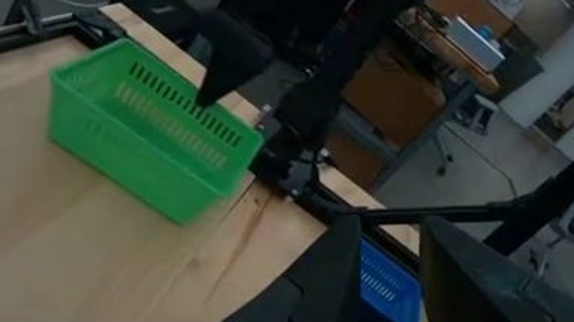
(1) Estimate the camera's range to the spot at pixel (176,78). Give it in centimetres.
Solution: 48.0 centimetres or so.
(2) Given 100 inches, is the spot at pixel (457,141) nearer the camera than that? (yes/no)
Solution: No
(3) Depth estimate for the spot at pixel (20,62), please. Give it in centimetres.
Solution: Estimated at 66.5 centimetres.
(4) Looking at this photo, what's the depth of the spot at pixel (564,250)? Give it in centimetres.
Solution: It's roughly 406.5 centimetres from the lens.
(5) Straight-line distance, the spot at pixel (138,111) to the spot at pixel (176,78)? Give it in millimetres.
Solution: Looks like 50 millimetres.
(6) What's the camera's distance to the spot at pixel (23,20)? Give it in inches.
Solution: Looks like 28.0 inches.
